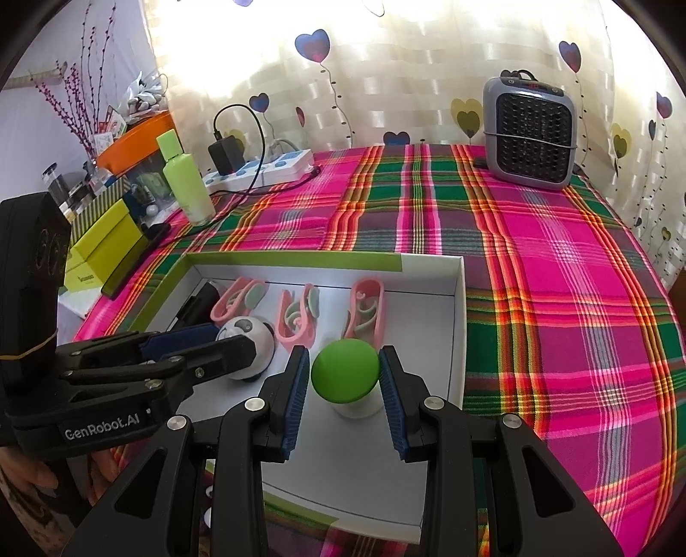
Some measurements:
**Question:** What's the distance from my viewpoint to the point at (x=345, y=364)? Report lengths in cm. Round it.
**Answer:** 12 cm.

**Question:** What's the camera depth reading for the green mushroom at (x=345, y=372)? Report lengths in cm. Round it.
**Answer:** 11 cm.

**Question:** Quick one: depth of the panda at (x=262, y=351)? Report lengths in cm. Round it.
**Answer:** 16 cm.

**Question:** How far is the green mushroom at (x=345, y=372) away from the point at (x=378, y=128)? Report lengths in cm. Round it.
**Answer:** 44 cm.

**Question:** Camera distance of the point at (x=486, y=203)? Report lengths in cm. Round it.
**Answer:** 23 cm.

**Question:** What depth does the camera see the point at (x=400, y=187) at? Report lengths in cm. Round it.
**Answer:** 29 cm.

